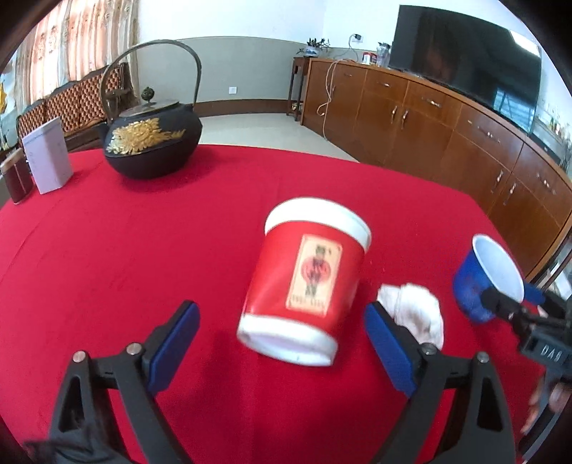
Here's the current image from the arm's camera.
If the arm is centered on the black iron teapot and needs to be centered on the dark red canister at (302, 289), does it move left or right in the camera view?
right
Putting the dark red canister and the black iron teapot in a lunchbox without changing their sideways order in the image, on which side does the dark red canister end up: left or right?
right
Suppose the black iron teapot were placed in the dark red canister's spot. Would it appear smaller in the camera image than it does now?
no
